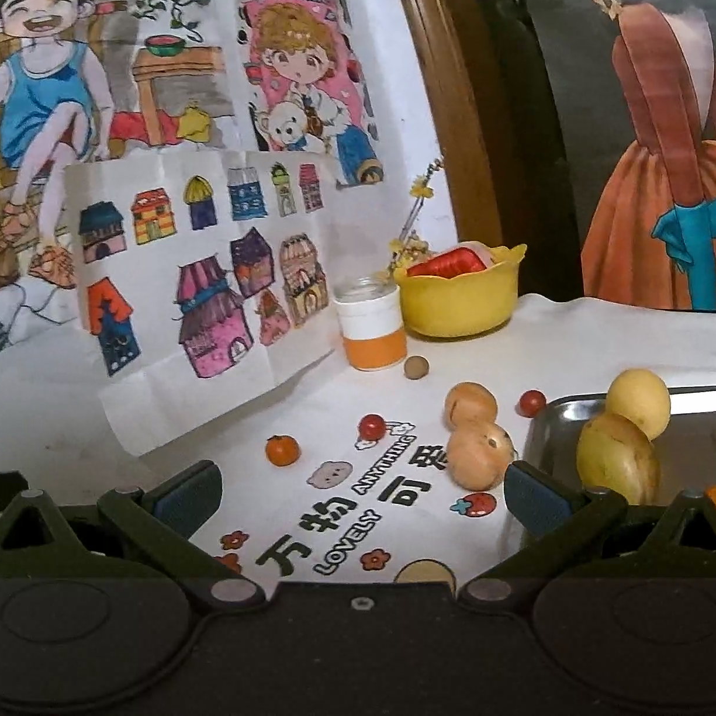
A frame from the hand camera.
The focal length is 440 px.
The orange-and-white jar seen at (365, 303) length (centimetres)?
11.6 cm
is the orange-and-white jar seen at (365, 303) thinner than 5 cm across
No
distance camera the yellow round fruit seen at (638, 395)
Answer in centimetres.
26.6 cm
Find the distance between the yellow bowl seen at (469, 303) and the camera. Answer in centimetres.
53.8 cm
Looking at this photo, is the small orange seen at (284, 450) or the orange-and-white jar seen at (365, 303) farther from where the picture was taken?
The orange-and-white jar
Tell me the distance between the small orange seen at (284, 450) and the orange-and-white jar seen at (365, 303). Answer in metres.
0.214 m
